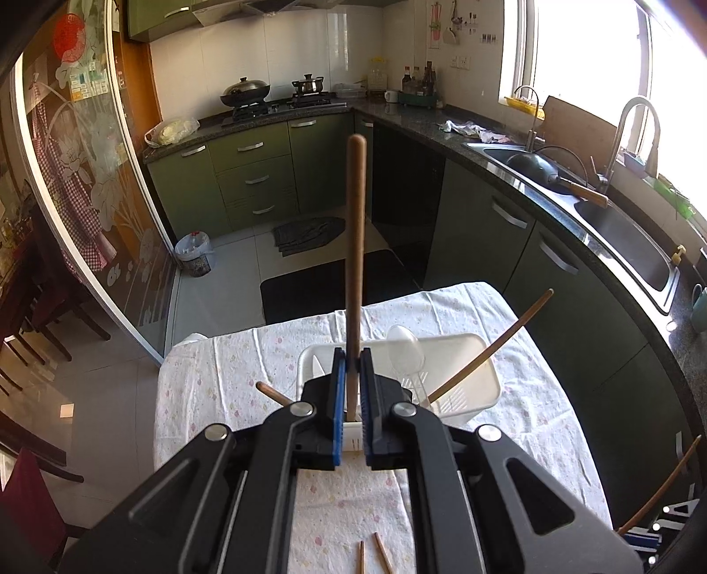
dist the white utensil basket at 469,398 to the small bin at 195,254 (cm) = 167.0
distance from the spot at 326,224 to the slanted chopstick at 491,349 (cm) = 176.3
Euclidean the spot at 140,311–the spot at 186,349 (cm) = 92.7
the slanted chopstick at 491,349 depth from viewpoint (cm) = 17.5
